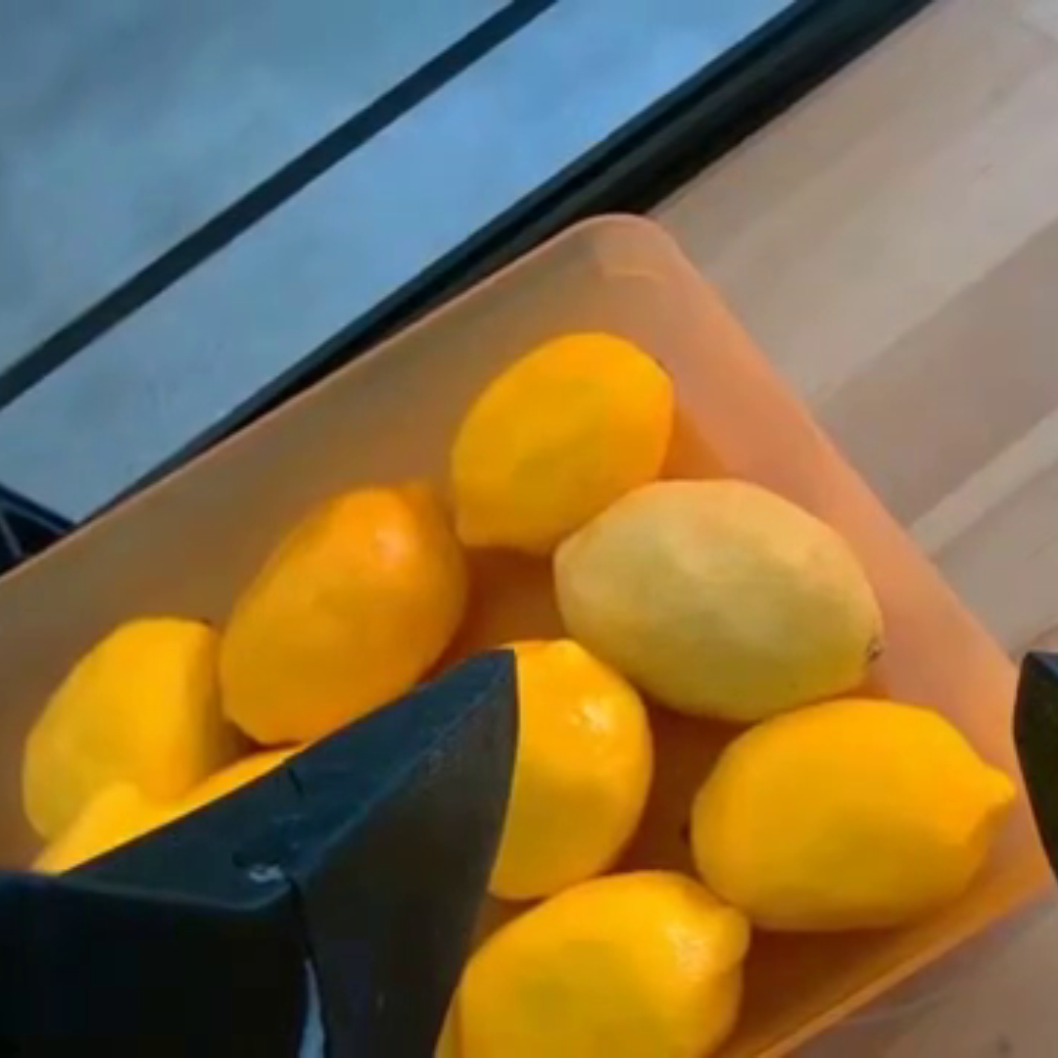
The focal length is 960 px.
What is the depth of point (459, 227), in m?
1.491
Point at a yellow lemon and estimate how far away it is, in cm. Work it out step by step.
Location: (568, 427)
Edge pixels: (456, 510), (661, 366)
Span in pixels = √((661 - 456)² + (510 - 366)²) = 251 px
Physical span ≈ 6.7 cm
Depth = focal length · physical span / span in pixels = 960 · 6.7 / 251 = 25.6 cm
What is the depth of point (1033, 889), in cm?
22.0
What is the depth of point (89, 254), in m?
1.628
